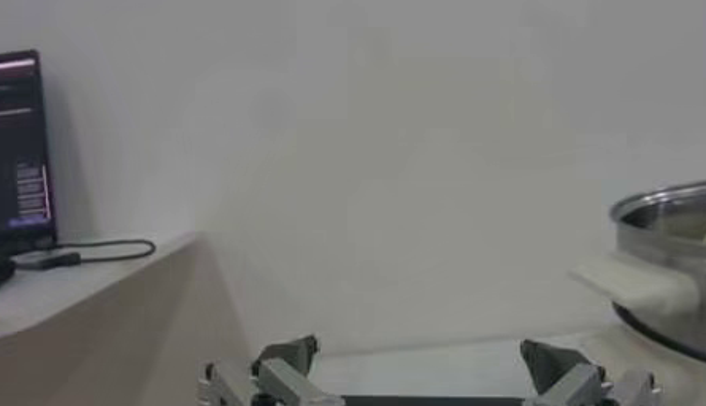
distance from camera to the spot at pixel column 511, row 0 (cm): 65.2
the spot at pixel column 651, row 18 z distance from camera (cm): 63.1
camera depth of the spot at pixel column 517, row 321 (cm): 69.7
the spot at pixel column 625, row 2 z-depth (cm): 63.3
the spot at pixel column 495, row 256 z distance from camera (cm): 69.1
